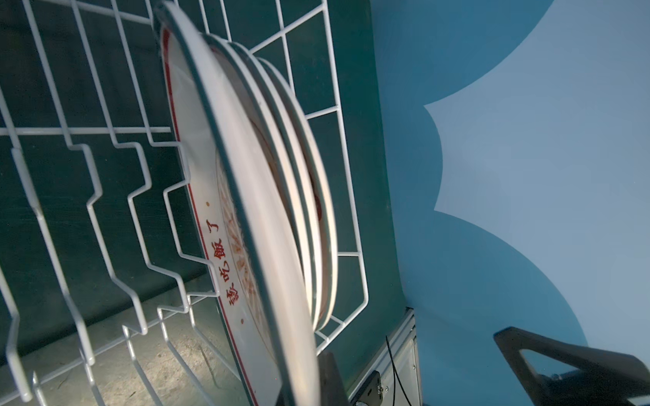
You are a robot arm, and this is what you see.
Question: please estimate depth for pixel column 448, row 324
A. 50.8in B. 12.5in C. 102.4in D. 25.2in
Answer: D. 25.2in

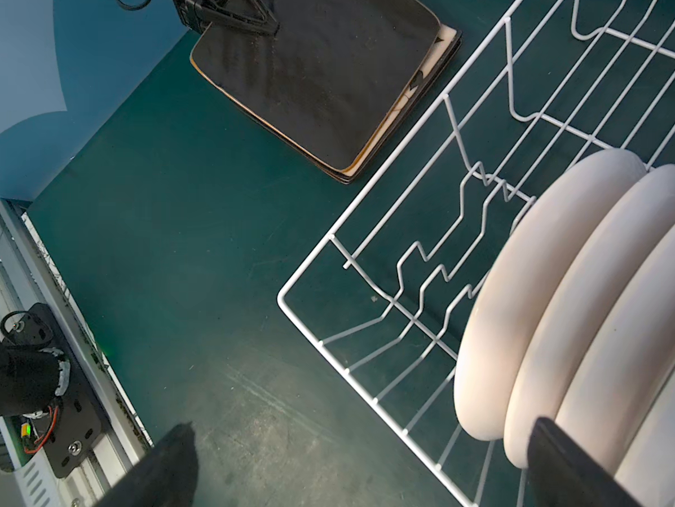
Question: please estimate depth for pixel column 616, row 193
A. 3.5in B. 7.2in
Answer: B. 7.2in

